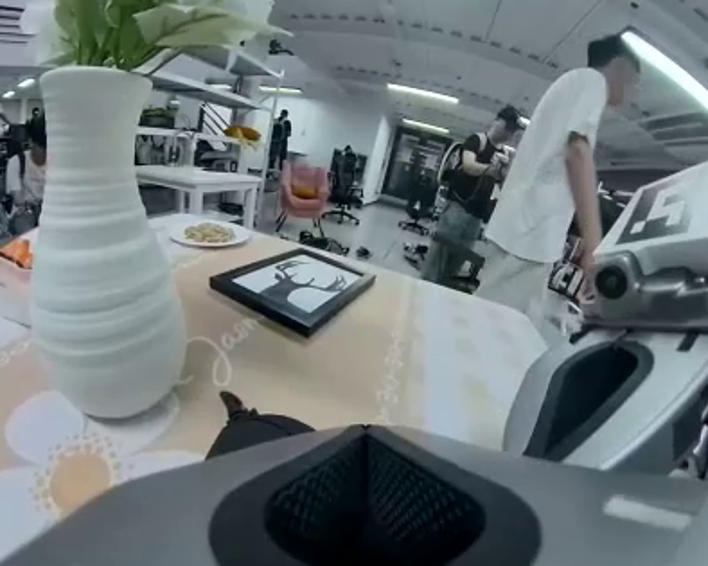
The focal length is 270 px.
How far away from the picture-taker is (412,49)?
303.0cm

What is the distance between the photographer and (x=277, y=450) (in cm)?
8.4

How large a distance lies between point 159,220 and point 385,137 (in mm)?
5318

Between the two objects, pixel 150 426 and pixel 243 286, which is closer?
pixel 150 426

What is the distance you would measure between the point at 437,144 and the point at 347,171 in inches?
75.53

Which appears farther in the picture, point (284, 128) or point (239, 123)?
point (284, 128)

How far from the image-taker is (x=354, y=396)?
22.0cm

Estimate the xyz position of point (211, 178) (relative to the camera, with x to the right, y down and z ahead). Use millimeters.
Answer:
(-839, -617, 1446)

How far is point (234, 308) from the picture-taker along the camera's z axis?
11.77 inches

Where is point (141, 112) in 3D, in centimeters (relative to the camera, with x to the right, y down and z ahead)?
(-11.5, -9.3, 11.1)

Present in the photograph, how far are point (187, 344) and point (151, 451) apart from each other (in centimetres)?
11.2

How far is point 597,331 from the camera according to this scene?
0.117 metres

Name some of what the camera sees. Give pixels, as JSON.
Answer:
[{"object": "white ribbed vase", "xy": [105, 272]}, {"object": "person", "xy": [561, 182]}, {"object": "case", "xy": [250, 424]}]

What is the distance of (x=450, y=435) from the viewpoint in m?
0.195

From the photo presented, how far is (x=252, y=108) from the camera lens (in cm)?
282.8

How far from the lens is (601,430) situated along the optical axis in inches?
2.57

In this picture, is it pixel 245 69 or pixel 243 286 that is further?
pixel 245 69

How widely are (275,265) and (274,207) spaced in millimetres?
3683
